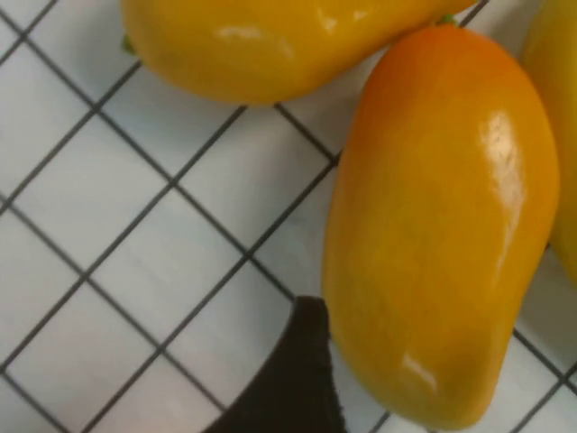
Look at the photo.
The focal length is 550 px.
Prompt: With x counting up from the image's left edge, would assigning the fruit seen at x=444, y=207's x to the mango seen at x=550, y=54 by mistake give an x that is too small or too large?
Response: too small

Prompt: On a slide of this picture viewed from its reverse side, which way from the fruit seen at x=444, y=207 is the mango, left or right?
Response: left

